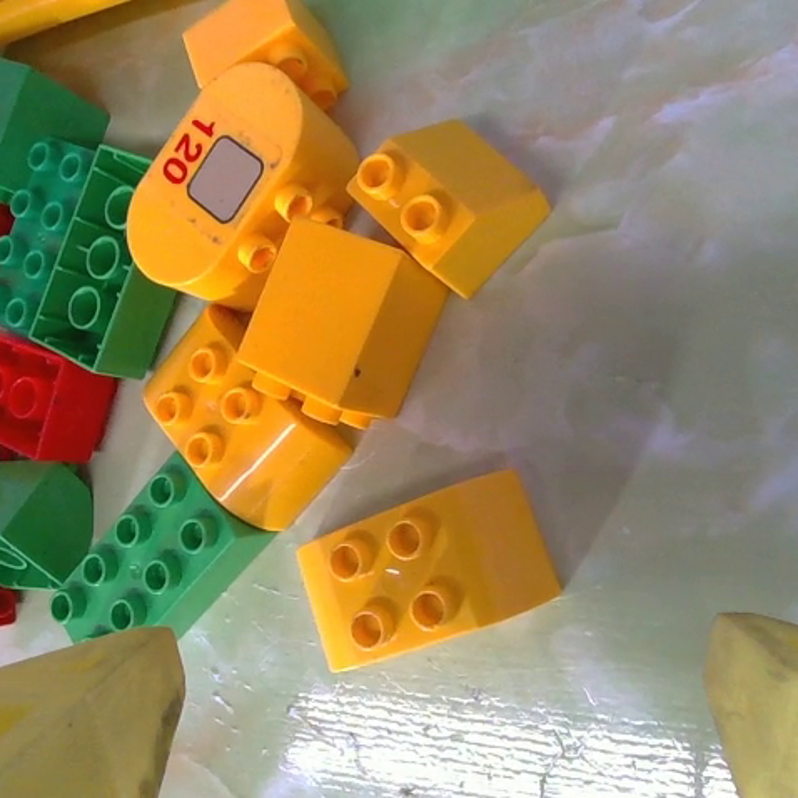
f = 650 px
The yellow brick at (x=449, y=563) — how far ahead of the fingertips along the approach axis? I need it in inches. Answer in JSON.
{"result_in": 2}
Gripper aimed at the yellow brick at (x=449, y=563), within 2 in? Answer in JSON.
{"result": true}
